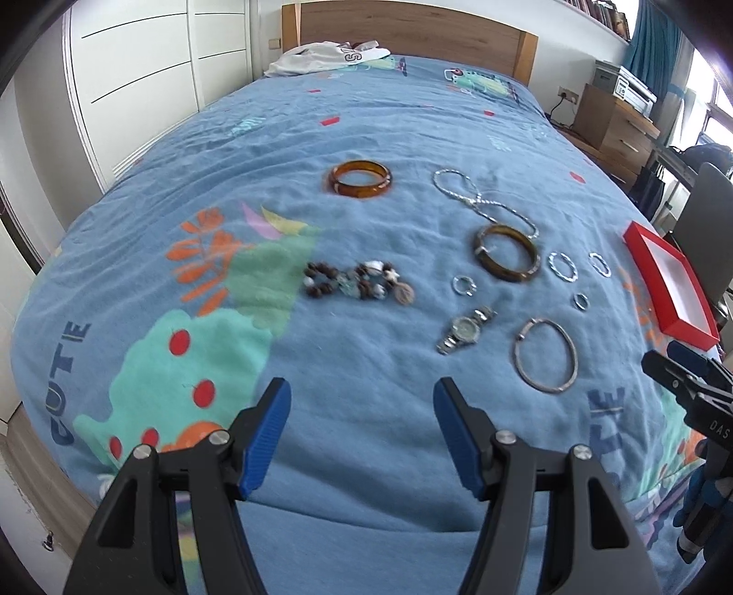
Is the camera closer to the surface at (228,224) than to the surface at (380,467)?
No
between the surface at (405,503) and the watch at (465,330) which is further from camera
watch at (465,330)
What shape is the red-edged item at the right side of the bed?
It is rectangular, like a shallow box or frame.
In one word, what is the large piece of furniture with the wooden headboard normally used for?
Sleeping
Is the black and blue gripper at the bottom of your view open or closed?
It is open.
